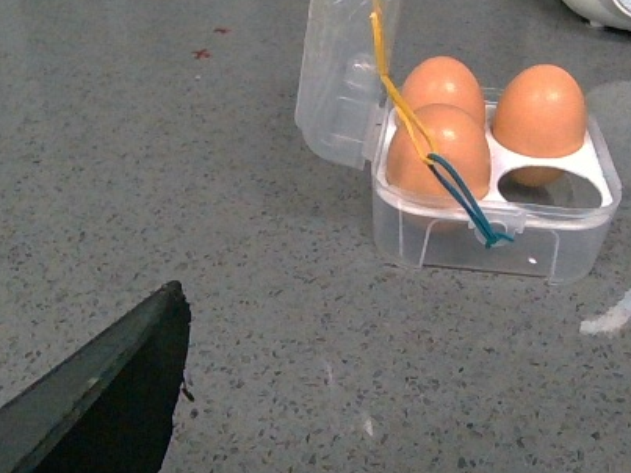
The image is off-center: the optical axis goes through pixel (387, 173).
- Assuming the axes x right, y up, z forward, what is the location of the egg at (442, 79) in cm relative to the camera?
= 2.4, 4.1, 26.9
